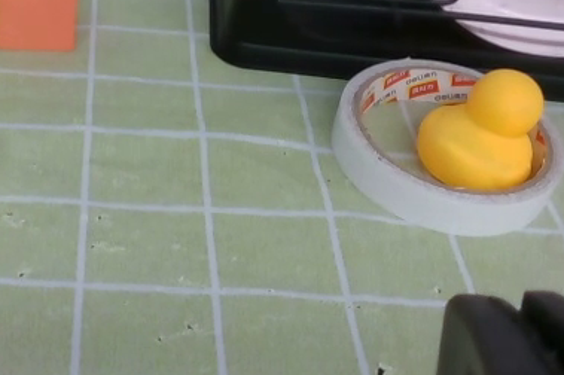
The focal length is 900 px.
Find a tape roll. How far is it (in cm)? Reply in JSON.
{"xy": [409, 194], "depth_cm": 32.4}
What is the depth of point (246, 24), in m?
0.385
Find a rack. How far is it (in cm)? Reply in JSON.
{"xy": [360, 17], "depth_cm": 38.4}
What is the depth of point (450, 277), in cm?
30.9
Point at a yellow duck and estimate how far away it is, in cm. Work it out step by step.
Pixel: (475, 146)
Opposite edges: (467, 188), (490, 72)
Apparent size = √((490 − 467)² + (188 − 72)²) = 118 px
Actual size ≈ 4.5 cm
Distance = focal length × actual size ÷ apparent size = 900 × 4.5 ÷ 118 = 34.3 cm
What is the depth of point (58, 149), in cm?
34.1
